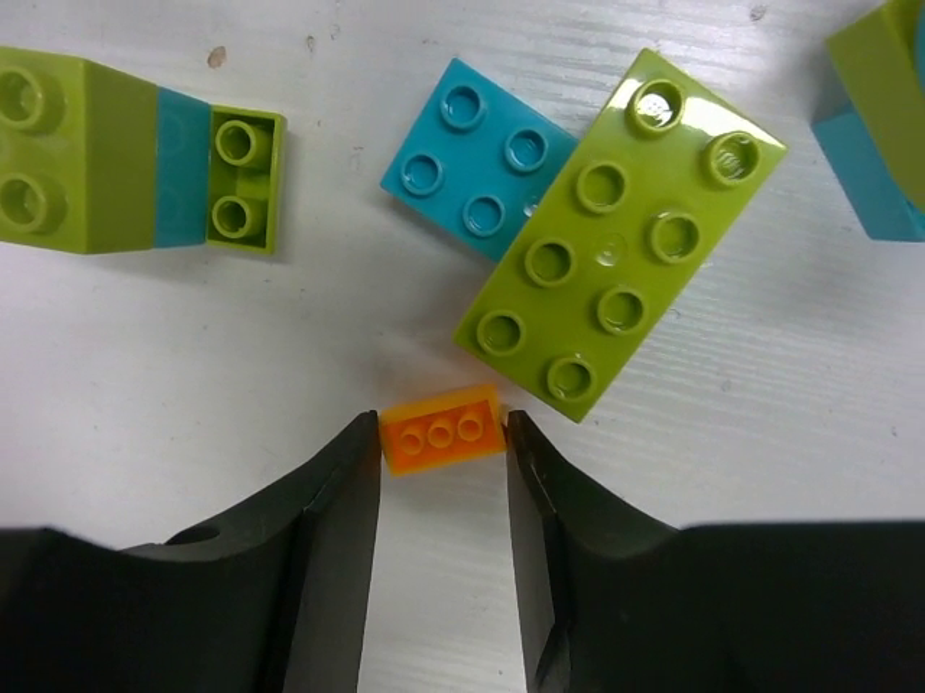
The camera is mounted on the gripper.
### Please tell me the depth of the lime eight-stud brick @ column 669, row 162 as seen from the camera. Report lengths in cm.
10.1 cm

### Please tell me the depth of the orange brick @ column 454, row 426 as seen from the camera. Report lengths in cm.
14.3 cm

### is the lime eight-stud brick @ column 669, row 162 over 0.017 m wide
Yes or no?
yes

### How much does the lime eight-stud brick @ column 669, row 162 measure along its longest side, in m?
0.062 m

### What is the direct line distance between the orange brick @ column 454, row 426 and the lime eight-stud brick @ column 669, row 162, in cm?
7.8 cm

